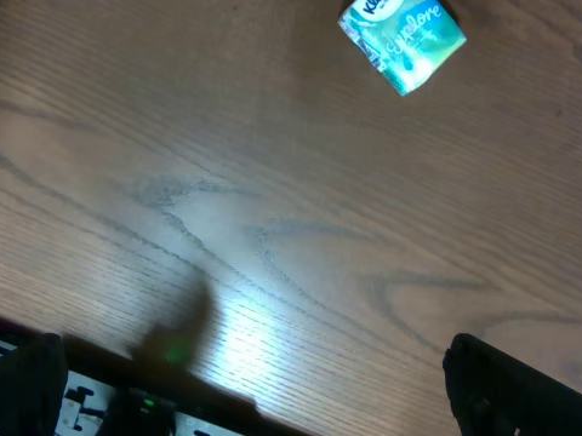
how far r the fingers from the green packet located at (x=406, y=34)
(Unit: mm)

259 mm.

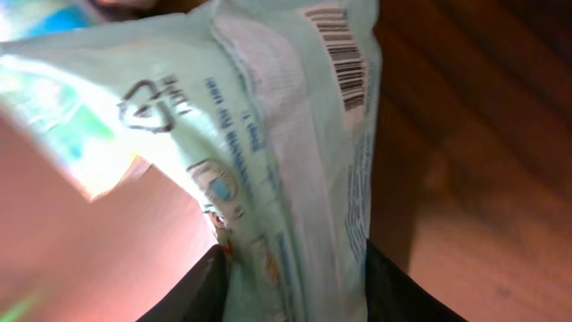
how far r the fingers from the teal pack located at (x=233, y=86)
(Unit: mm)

59 mm.

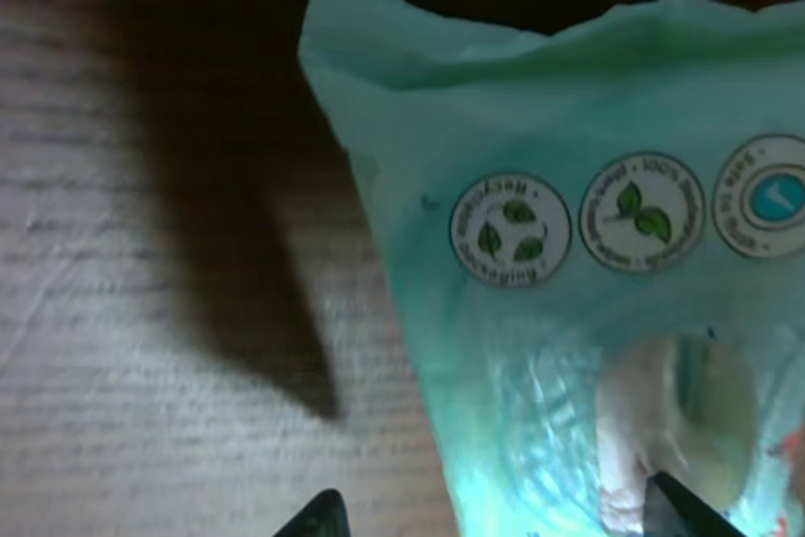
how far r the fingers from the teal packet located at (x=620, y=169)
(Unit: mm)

62 mm.

